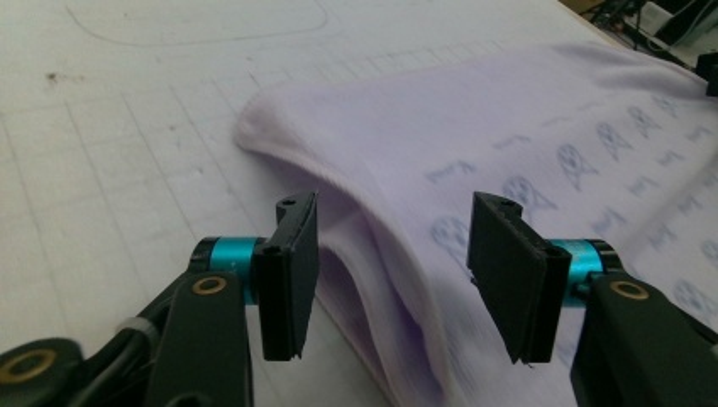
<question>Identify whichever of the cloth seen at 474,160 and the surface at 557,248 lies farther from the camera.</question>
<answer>The cloth seen at 474,160 sits farther back.</answer>
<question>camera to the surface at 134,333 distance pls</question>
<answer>Maybe 61 mm.</answer>
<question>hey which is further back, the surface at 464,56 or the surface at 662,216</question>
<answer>The farther one is the surface at 464,56.</answer>
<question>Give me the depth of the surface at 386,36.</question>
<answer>That's 256 mm.</answer>
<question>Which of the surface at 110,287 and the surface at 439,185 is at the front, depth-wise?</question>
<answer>The surface at 110,287 is nearer the lens.</answer>
